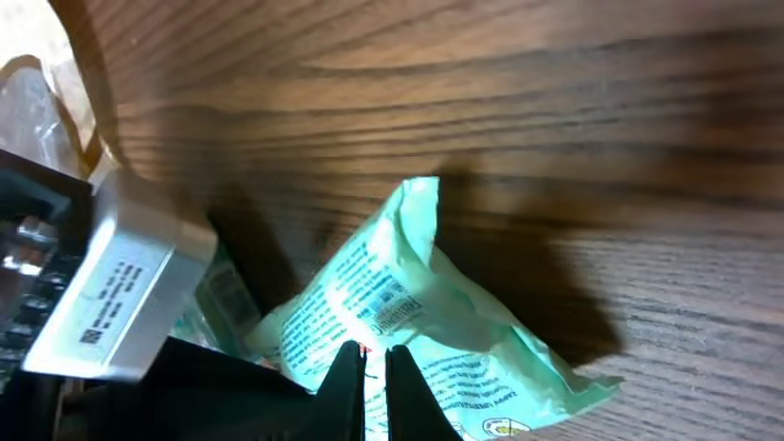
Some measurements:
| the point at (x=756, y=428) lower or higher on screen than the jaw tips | lower |
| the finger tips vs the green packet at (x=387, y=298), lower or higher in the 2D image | lower |
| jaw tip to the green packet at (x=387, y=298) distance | 1.6 cm |
